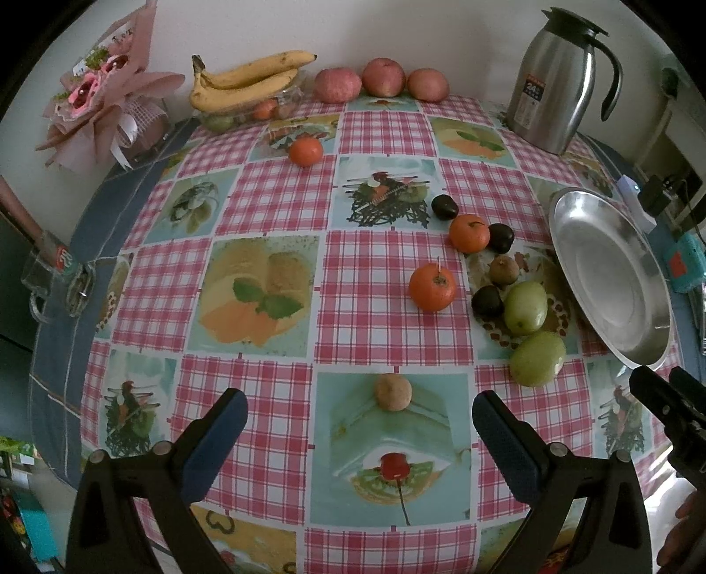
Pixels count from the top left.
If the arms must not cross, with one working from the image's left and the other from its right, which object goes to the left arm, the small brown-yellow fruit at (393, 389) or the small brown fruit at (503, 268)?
the small brown-yellow fruit
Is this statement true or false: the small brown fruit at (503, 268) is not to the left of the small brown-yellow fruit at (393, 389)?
true
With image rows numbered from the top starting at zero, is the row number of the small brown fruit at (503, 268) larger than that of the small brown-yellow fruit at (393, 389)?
no
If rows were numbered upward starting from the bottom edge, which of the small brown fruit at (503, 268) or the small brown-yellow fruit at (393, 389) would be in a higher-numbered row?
the small brown fruit
